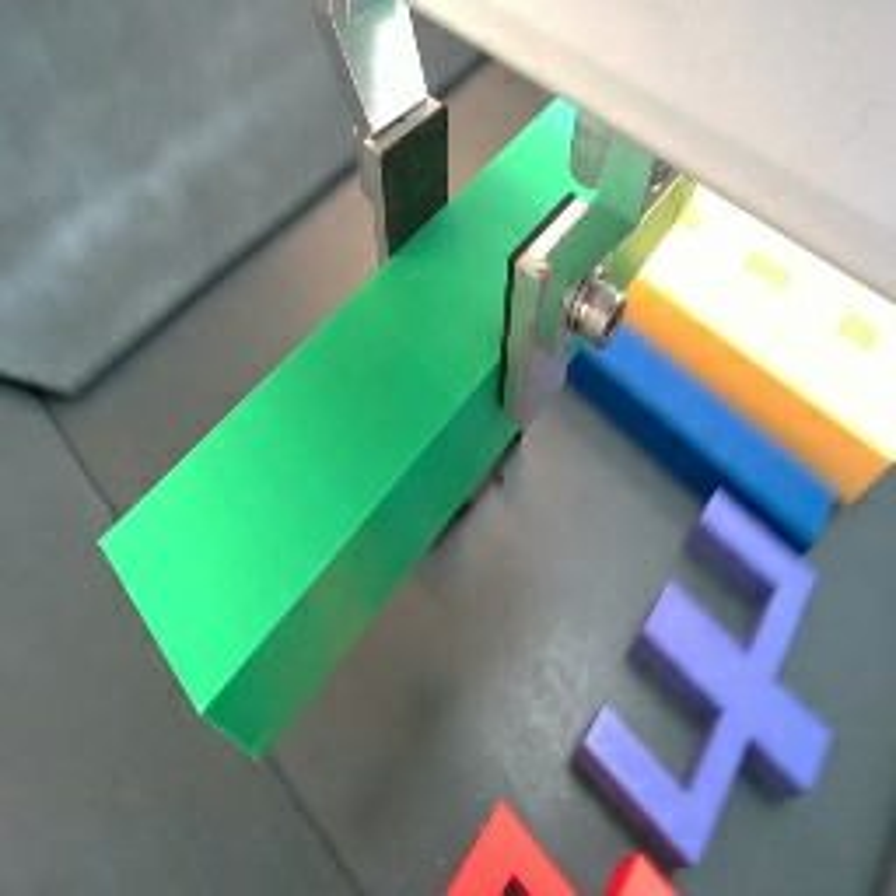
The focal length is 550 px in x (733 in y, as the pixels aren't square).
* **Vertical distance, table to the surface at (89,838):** 7.3 cm
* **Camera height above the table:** 34.0 cm
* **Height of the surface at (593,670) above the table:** 0.0 cm
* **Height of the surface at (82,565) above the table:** 3.0 cm
